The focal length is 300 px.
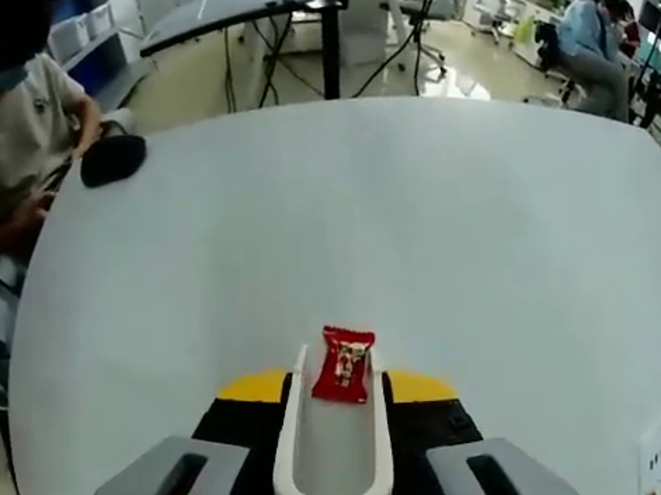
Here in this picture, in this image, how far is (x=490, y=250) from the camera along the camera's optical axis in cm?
21.0

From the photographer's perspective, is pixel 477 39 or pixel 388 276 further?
pixel 477 39

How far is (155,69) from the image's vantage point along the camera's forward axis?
2279 millimetres

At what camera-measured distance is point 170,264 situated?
0.208 meters

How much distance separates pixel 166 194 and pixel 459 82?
236.1cm

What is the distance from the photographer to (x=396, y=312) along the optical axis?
0.614 feet

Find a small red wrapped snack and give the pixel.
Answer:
(343, 365)

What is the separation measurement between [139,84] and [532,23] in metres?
4.083

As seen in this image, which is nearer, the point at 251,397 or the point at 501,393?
the point at 251,397

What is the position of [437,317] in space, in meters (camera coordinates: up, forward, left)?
(-0.047, 0.184, -0.070)

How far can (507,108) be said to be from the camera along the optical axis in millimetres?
331

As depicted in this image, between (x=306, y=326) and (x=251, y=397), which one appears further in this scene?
(x=306, y=326)

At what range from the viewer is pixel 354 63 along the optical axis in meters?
1.958

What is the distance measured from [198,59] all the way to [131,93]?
740 mm

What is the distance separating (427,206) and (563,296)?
14.1 cm

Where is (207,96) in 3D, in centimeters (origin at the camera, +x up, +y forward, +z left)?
(107.8, 180.2, 89.7)

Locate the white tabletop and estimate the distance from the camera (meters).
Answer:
(444,225), 0.223 meters

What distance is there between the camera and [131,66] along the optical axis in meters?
2.076

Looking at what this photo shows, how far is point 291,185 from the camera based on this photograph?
248 mm
